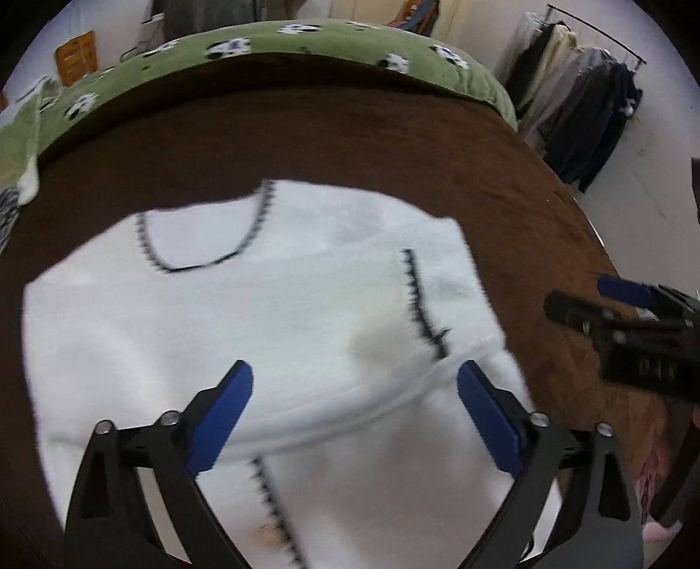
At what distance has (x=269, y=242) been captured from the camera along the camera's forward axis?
0.806ft

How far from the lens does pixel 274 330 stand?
178mm

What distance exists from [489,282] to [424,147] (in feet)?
0.837

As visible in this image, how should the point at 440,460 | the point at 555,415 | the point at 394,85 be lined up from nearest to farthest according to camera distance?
the point at 440,460 → the point at 555,415 → the point at 394,85

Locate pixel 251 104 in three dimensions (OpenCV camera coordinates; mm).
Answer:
(-185, -346, 390)

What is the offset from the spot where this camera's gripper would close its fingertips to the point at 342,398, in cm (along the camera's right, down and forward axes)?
(-0.5, 3.9, 4.0)

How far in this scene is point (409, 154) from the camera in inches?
14.71

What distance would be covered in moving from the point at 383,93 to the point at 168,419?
0.642m

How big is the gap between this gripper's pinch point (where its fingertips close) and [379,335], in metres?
0.067

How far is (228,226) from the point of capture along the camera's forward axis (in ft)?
0.823

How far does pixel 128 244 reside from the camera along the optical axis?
212 millimetres

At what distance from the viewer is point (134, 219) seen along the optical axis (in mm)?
223

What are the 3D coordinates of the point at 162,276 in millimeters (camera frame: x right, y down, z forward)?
(-171, -12, 200)

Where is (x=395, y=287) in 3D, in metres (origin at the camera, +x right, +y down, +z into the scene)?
(0.037, -0.001, 0.219)

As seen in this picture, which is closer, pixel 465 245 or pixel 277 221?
pixel 277 221

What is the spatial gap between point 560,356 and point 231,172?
47.7cm

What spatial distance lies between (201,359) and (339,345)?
0.097m

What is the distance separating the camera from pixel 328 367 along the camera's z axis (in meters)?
0.175

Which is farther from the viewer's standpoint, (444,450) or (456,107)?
(456,107)

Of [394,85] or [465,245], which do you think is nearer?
[465,245]

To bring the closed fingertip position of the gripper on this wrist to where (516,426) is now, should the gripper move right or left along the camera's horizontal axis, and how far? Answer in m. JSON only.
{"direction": "right", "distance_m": 0.052}

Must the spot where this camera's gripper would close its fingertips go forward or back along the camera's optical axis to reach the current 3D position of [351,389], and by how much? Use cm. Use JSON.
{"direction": "forward", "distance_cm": 4.1}

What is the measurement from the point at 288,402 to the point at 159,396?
0.096 meters

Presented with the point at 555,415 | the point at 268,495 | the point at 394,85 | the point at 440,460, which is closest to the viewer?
the point at 268,495

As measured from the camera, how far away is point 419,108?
470 millimetres

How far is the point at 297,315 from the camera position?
0.616ft

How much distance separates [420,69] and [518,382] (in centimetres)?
66.3
